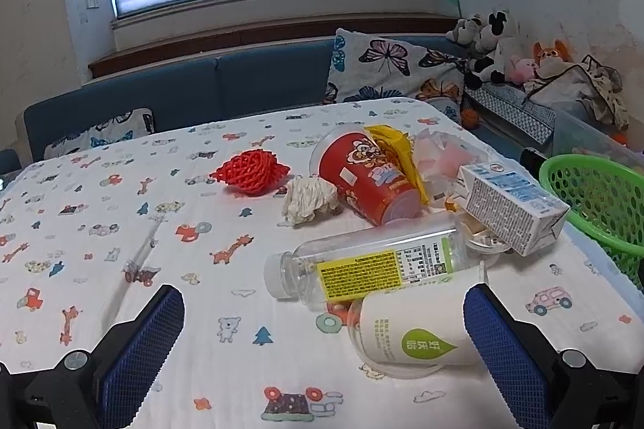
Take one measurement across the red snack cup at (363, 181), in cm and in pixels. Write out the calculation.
Actual span ~ 6.1 cm
Endpoints: (345, 198), (388, 160)
Span in the image = sqrt((388 - 345)**2 + (198 - 160)**2) = 57 px
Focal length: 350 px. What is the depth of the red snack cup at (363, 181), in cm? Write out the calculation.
Distance from the camera = focal length * actual span / span in the image = 350 * 6.1 / 57 = 37.5 cm
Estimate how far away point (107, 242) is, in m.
0.382
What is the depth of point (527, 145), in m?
1.108
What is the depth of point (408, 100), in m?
0.750
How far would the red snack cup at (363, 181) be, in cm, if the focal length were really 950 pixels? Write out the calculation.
Distance from the camera = focal length * actual span / span in the image = 950 * 6.1 / 57 = 101.7 cm
